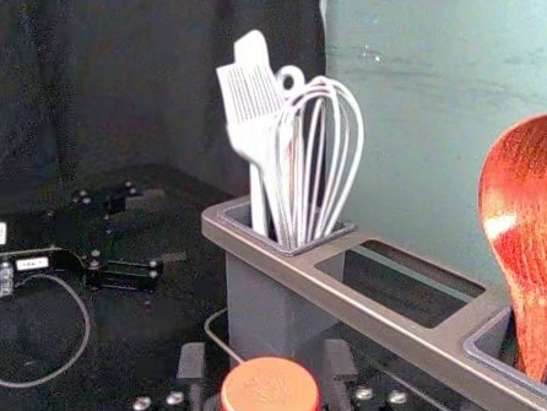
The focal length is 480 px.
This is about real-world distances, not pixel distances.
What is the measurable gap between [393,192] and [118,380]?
0.641 m

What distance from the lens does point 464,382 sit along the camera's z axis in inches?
6.93

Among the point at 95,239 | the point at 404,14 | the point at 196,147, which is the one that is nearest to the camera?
the point at 95,239

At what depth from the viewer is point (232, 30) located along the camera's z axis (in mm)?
827

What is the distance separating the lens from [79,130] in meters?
0.771

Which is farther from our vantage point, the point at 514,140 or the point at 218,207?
the point at 218,207

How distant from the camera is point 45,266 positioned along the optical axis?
343 mm

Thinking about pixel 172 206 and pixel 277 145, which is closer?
pixel 277 145

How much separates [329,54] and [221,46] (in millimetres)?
205

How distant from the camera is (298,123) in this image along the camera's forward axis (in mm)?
260

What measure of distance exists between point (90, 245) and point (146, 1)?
1.756 ft

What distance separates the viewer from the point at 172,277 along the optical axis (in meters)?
0.525

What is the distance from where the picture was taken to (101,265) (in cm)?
34.3

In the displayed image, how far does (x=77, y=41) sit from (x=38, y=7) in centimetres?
7.2

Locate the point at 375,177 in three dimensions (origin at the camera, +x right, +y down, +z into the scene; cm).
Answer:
(18.8, -5.3, 91.3)

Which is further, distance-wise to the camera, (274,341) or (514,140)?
(274,341)

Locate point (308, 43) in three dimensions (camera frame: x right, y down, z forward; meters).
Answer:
(0.062, -0.293, 0.866)

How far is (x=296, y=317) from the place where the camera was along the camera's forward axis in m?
0.264

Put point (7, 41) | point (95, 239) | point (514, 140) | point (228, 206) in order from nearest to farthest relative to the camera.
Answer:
point (514, 140) → point (228, 206) → point (95, 239) → point (7, 41)

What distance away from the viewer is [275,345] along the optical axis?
0.276 metres

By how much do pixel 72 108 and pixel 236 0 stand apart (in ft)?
1.091

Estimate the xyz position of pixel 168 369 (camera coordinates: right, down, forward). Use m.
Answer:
(-0.086, 0.135, 0.396)

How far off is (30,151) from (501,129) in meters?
0.713
